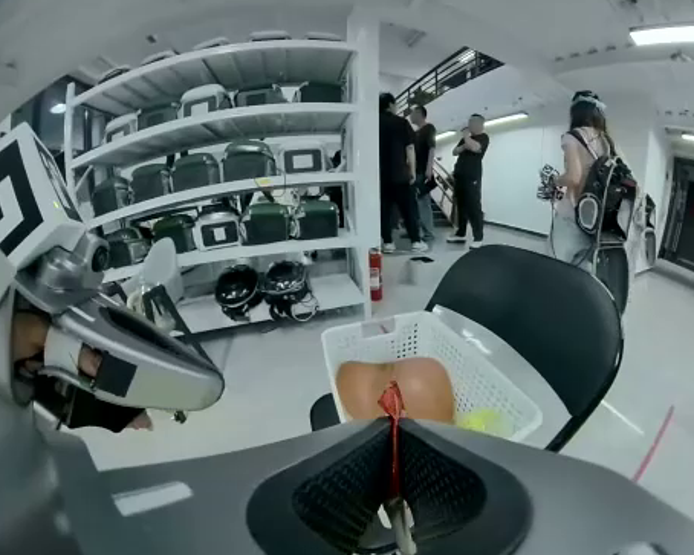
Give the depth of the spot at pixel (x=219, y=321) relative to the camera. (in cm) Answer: 158.8
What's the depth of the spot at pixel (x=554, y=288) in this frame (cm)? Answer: 29.2
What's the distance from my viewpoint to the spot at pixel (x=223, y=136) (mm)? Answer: 1614
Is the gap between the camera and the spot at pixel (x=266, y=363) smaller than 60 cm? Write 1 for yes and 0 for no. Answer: 0
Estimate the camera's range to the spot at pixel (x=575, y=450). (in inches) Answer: 19.0
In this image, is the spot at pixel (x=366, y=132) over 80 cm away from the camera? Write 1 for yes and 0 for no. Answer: 1
